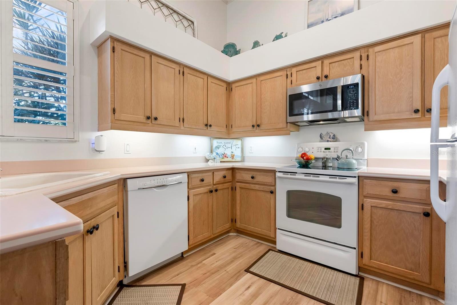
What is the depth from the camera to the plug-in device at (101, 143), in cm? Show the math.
Edge pixels: (100, 134), (100, 151)
True size across the view: about 16.8 cm
Size in pixels = 151 - 134 = 17 px
Focal length: about 200 px
Distance from the camera = focal length * true size / size in pixels = 200 * 16.8 / 17 = 197.6 cm
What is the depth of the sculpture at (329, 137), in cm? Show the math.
Edge pixels: (319, 136), (336, 136)
True size across the view: about 21.3 cm
Size in pixels = 336 - 319 = 17 px
Distance from the camera = focal length * true size / size in pixels = 200 * 21.3 / 17 = 250.6 cm
